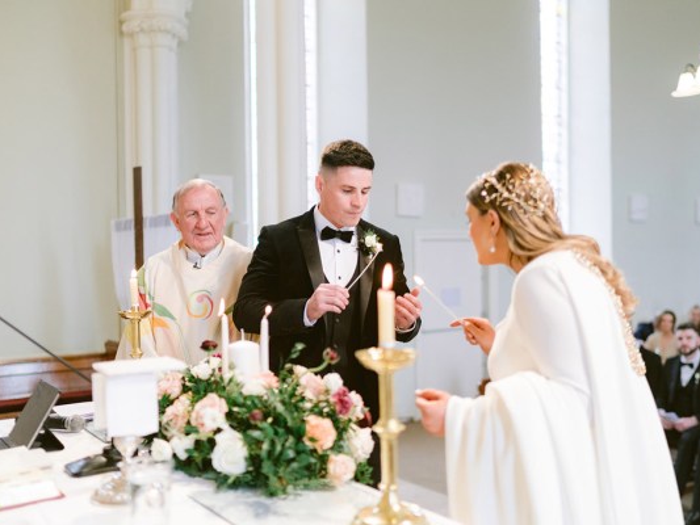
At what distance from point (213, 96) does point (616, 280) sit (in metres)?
5.28

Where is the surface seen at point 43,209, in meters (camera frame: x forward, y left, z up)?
(6.18, 2.50, 0.43)

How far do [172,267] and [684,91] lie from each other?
5.53 metres

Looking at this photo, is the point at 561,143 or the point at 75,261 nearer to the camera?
the point at 75,261

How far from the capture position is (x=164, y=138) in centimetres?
622

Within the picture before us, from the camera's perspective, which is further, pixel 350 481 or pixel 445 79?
pixel 445 79

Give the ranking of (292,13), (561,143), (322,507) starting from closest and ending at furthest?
(322,507), (292,13), (561,143)

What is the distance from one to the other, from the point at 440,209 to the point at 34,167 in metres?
4.00

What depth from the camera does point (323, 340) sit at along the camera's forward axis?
111 inches

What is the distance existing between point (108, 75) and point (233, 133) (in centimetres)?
114

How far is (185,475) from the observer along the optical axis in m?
1.93

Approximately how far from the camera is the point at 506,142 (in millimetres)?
8647

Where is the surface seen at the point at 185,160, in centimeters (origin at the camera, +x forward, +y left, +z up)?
(654, 143, 88)

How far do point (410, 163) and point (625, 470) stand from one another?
6048 millimetres

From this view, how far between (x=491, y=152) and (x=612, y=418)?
6.90 metres

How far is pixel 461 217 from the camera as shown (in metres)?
8.22

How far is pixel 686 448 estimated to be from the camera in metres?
5.12

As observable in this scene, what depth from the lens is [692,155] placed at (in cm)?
1088

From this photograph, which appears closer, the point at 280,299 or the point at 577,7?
the point at 280,299

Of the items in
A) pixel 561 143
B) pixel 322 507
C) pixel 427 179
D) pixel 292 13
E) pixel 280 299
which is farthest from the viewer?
pixel 561 143

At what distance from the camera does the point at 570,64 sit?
8.13 meters

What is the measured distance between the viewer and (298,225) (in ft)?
9.71

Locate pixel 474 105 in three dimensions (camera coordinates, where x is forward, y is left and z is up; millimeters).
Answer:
(8336, -1394, 1753)
